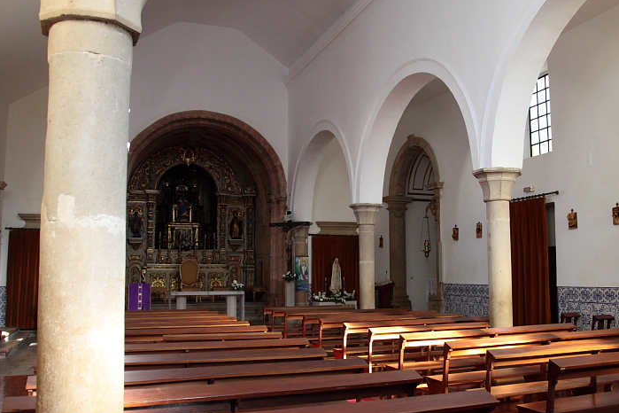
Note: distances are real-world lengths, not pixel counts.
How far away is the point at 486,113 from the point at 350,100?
14.5 ft

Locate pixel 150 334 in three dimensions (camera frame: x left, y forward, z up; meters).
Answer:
(1.60, 6.67, -1.30)

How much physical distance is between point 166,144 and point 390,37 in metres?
9.12

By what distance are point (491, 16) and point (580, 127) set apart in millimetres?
3536

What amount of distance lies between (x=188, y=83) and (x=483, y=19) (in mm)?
8728

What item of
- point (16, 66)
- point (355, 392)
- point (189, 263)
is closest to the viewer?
point (355, 392)

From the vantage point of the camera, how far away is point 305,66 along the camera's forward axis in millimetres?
14559

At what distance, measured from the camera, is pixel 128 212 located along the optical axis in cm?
1777

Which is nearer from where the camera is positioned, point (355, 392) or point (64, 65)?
point (64, 65)

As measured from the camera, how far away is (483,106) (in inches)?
311

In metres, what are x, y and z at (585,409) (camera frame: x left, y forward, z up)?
(-1.70, 3.87, -1.25)

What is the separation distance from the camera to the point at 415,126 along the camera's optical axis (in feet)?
50.0

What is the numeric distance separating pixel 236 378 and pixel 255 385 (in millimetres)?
613

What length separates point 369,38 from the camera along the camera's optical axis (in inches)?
442

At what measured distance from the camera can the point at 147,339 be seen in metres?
6.46

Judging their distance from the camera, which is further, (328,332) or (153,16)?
(153,16)

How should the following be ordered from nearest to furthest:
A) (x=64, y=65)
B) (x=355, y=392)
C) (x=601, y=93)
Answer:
(x=64, y=65)
(x=355, y=392)
(x=601, y=93)

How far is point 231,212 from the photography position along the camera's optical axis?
1825 cm

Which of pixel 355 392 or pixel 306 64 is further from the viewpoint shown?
pixel 306 64

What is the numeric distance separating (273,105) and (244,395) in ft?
41.9

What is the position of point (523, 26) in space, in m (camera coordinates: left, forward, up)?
(-2.42, 7.14, 2.04)

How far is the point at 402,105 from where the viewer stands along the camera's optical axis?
10.6m

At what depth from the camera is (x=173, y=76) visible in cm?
1500
